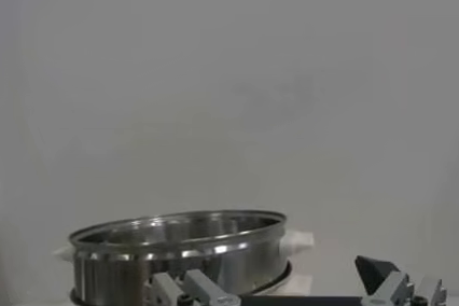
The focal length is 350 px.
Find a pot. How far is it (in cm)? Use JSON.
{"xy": [227, 242], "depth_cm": 38.8}
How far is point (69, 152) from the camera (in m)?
0.827
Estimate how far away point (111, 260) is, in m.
0.370
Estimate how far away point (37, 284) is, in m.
0.860
